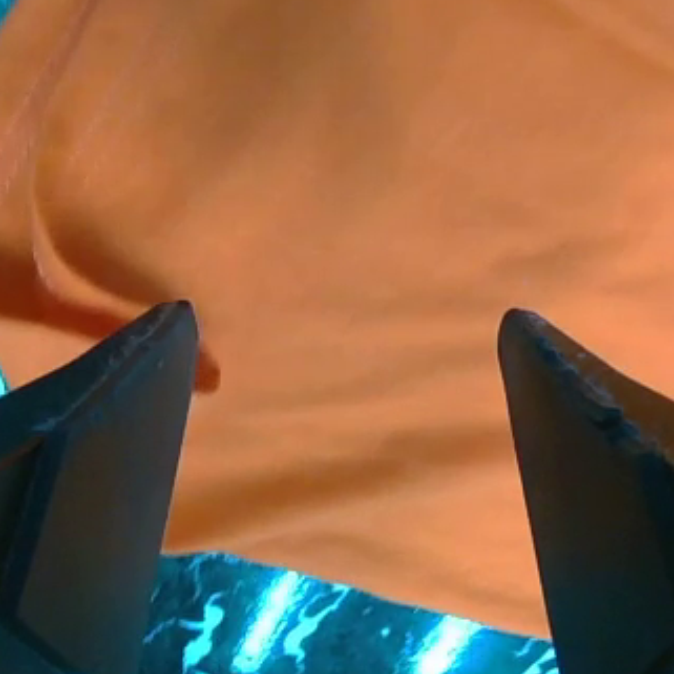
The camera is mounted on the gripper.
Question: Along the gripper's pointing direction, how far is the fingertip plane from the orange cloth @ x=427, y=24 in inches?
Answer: 2.7

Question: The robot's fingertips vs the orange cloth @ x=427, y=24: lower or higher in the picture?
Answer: lower

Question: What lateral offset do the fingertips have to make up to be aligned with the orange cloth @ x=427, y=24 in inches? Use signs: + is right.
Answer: 0.7

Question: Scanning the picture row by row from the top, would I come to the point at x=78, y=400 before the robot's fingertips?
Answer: no

